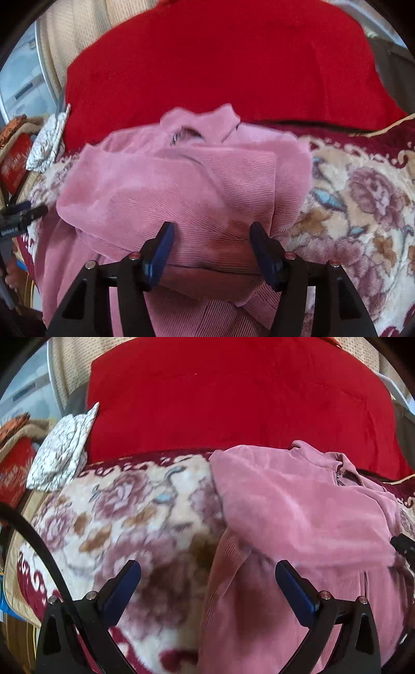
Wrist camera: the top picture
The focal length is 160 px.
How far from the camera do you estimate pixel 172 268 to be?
0.111 m

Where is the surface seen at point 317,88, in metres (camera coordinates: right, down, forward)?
(0.247, -0.215, 0.258)

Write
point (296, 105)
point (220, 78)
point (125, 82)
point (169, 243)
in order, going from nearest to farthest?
point (169, 243)
point (296, 105)
point (220, 78)
point (125, 82)

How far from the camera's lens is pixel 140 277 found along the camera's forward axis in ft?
0.205

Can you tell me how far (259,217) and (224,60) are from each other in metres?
0.376

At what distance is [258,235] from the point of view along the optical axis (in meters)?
0.097

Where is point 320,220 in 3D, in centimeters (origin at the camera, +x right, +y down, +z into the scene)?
(12.2, 4.2, 14.3)

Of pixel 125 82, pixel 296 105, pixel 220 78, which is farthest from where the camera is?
pixel 125 82

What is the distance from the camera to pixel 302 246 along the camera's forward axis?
0.422 feet

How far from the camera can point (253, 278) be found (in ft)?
0.330

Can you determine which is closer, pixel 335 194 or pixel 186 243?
pixel 186 243

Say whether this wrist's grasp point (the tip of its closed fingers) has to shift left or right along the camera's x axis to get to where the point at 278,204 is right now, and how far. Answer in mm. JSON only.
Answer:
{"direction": "right", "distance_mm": 57}

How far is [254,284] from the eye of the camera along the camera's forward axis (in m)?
0.098

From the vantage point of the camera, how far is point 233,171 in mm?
141

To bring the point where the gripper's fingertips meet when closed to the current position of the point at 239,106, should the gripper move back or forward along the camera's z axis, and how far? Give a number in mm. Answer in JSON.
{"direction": "forward", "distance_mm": 198}

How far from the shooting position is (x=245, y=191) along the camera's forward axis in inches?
5.16

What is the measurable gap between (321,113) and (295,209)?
293mm

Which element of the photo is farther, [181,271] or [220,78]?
[220,78]

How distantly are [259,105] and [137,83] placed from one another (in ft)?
1.190

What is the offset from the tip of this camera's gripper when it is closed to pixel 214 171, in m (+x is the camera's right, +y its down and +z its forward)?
(0.003, -0.047, 0.018)

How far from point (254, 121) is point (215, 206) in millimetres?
264

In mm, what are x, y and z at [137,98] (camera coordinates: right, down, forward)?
(-220, -251, 393)

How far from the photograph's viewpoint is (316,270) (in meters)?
0.062

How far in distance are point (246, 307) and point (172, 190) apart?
12.4 cm

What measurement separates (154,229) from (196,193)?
4.9cm

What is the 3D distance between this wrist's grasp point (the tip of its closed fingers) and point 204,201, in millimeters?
22

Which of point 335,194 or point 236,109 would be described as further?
point 236,109
